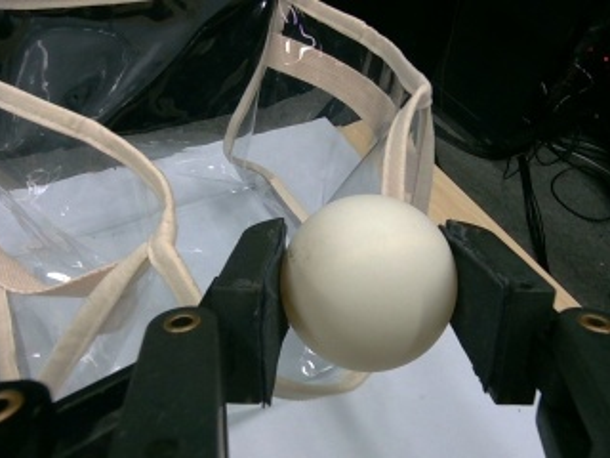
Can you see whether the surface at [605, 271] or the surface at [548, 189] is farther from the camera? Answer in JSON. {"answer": "surface at [548, 189]"}
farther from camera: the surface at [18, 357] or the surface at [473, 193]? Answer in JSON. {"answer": "surface at [473, 193]"}
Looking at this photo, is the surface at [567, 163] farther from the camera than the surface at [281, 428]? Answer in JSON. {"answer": true}
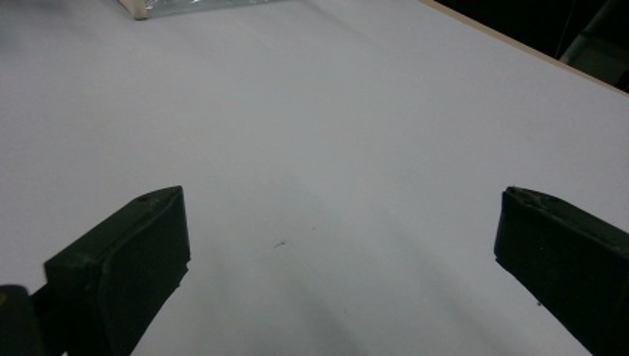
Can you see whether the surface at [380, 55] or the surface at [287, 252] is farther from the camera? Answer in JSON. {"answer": "surface at [380, 55]"}
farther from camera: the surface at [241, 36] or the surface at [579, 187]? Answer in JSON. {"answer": "surface at [241, 36]"}
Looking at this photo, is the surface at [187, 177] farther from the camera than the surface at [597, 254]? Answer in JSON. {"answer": true}
